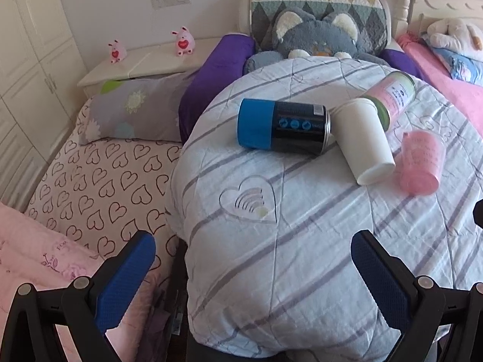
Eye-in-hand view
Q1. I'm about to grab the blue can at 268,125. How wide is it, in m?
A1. 0.061m

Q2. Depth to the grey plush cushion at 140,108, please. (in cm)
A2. Somewhere near 95.0cm.

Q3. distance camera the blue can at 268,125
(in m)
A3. 0.274m.

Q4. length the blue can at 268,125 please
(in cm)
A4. close to 11.0cm

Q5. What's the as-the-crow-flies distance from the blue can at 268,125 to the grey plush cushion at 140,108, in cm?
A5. About 87.2cm apart.

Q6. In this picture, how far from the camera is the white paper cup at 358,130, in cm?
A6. I'd say 25.7cm.

